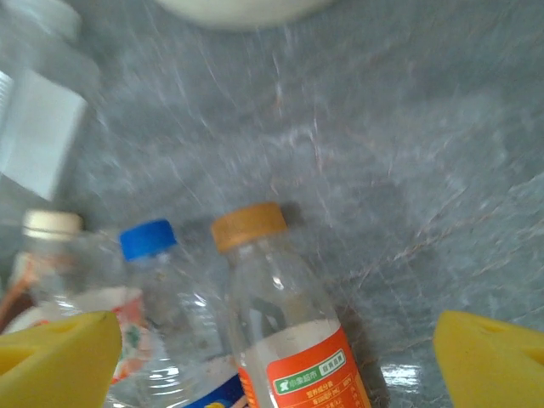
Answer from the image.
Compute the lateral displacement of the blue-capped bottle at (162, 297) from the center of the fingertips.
Close to 7 cm left.

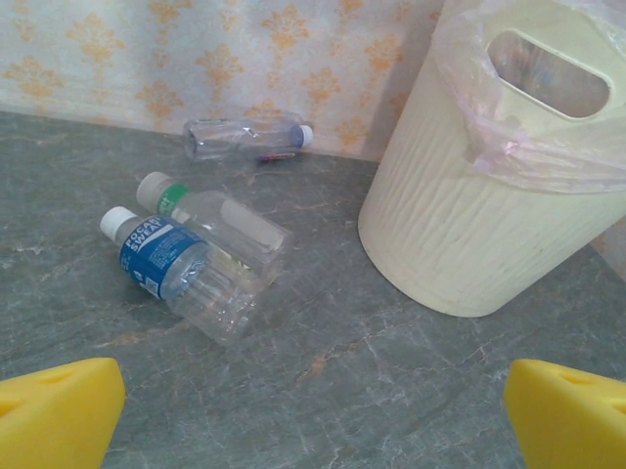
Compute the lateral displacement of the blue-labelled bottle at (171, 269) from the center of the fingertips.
Close to 11 cm left.

